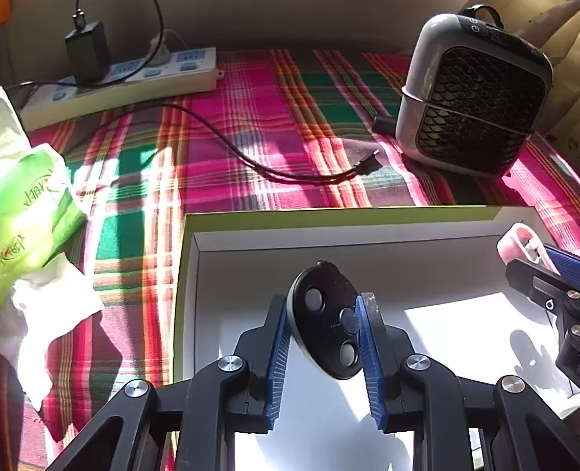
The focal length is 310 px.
checking depth order, pixel (111, 321) or the grey grille-fronted fan heater nearer the camera? Answer: Pixel (111, 321)
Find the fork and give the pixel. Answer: Fork not found
Which is nearer to us in this shot, pixel (300, 383) or pixel (223, 180)? Answer: Pixel (300, 383)
Find a plaid cloth. Give the pixel, then the depth in metres. Answer: (241, 121), 0.270 meters
How much is the distance from pixel (417, 321) to the charger at pixel (88, 52)? Answer: Approximately 0.393 meters
